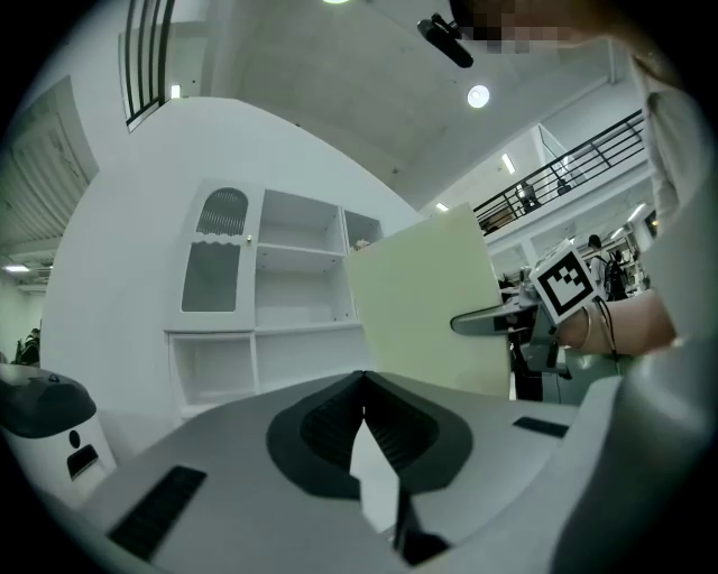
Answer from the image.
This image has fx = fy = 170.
Looking at the spot at pixel 270,290 and the box at 432,309, what sits nearer the lens is the box at 432,309.
As for the spot at pixel 374,135 and the spot at pixel 440,296, the farther away is the spot at pixel 374,135.
From the lens, the spot at pixel 323,272 is about 92.0 centimetres away.
The spot at pixel 459,188 is at a depth of 466.7 centimetres.
From the lens, the spot at pixel 245,332 is about 46.6 centimetres away.
The spot at pixel 465,237 has a depth from the camera of 23.9 centimetres.
